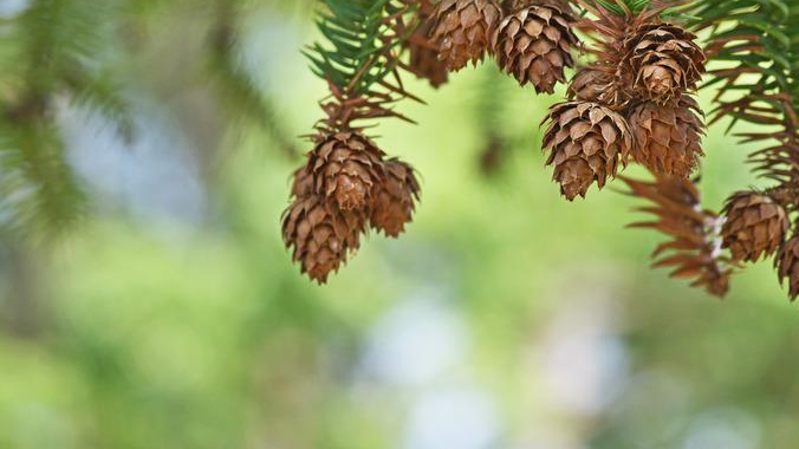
Estimate the camera's range to the brown pine cone located at (584, 145). [centimeters] Leave out the unit. -> 43.7
Looking at the picture, what's the actual width of the brown pine cone located at (584, 145) (centimeters)? Leave out the unit. -> 2.5
